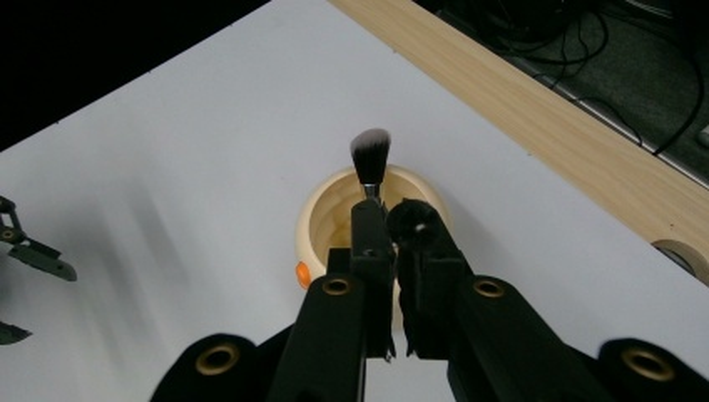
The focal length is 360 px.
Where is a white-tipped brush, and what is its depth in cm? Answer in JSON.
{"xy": [370, 144], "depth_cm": 22.3}
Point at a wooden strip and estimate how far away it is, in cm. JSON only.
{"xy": [639, 188], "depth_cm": 34.5}
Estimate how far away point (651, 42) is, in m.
1.364
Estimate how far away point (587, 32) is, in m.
1.426
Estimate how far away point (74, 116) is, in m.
0.455
